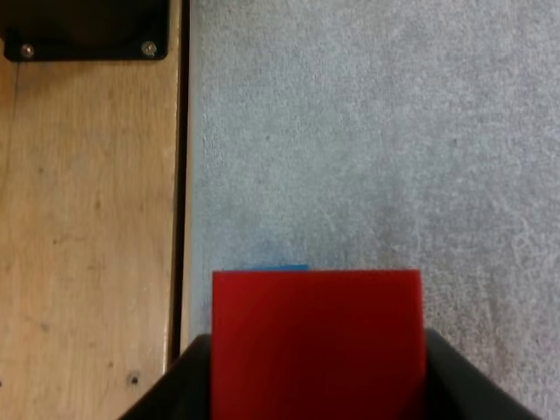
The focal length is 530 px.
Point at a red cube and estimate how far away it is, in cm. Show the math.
Position in the image: (317, 337)
Edge pixels: (212, 344), (424, 344)
Apparent size = 424 - 212 = 212 px
Physical size ≈ 3.7 cm
Depth = focal length * physical size / apparent size = 530 * 3.7 / 212 = 9.2 cm
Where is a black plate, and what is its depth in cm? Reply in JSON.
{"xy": [86, 31], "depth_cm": 28.7}
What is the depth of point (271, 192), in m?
0.288
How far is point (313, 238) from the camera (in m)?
0.282
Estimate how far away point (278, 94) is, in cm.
30.0
